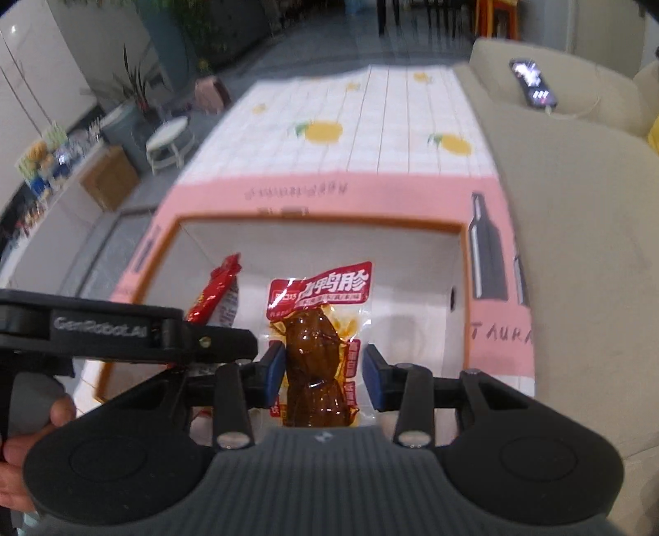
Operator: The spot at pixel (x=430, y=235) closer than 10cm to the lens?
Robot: no
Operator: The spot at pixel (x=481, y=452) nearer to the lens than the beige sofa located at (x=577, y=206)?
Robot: yes
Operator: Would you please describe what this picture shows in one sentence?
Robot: A gripper reaches toward packaged food in an open compartment of a surface with a pink and white lemon-patterned cover, beside a beige sofa in a room with plants in the background.
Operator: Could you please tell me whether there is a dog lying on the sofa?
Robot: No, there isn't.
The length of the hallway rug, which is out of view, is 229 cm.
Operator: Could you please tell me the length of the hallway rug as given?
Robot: The hallway rug is given as 229 cm long.
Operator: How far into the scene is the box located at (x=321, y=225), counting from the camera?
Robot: about 26.4cm
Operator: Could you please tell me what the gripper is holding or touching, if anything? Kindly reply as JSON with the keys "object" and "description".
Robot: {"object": "snack packet", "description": "a clear and red plastic packet with brown food inside, between the gripper's jaws"}
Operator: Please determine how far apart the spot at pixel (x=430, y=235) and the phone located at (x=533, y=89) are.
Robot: about 61.1cm
